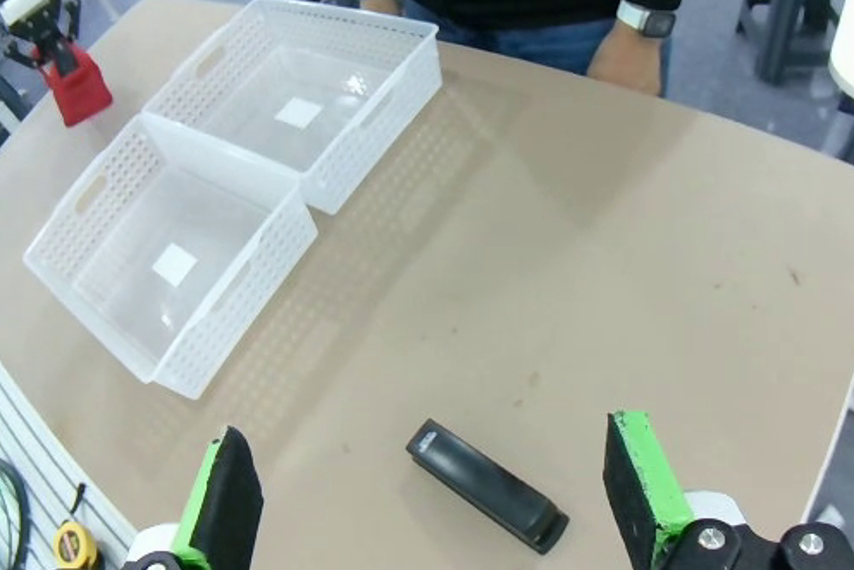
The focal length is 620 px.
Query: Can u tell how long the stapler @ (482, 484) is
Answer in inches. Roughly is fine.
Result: 5
